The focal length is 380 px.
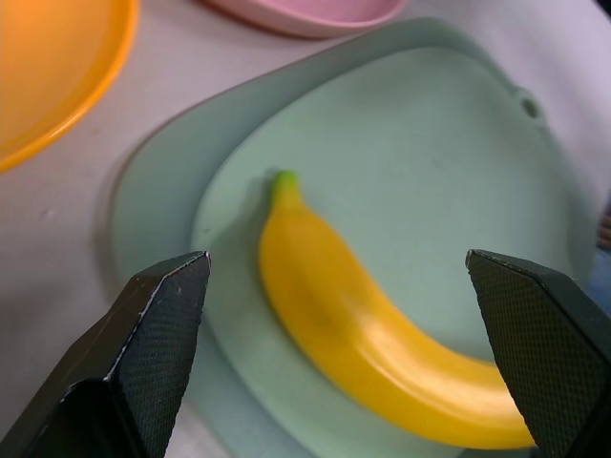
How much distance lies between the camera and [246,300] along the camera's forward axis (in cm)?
13.2

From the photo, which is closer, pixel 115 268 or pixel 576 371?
pixel 576 371

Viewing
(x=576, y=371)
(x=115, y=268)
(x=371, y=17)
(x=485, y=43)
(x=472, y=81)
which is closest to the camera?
(x=576, y=371)

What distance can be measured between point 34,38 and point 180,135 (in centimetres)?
5.7

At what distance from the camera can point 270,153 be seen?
15.9 cm

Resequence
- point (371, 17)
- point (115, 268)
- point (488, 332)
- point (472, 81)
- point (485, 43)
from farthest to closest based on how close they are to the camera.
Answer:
1. point (485, 43)
2. point (472, 81)
3. point (371, 17)
4. point (115, 268)
5. point (488, 332)

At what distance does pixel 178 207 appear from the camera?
0.133 m

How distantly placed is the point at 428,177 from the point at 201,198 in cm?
12.7

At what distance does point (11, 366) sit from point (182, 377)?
0.183ft

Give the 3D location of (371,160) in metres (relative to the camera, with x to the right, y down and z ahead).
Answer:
(0.034, -0.036, 0.189)

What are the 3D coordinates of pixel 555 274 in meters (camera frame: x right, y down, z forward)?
(0.050, 0.009, 0.075)

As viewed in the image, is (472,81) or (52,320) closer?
(52,320)

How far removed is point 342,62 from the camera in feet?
0.678

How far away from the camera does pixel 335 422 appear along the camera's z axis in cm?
13.1

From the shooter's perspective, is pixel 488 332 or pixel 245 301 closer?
pixel 488 332

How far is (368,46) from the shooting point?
222 mm

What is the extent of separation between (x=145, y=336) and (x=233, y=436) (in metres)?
0.069

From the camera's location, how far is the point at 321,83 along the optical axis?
19.2 centimetres

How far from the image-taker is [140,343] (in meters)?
0.064

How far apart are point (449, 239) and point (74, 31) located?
0.187 meters

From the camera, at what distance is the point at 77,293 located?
4.46 inches

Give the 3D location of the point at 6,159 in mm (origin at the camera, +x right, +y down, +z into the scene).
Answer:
(-77, -19, 96)

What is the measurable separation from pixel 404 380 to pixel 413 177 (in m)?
0.114
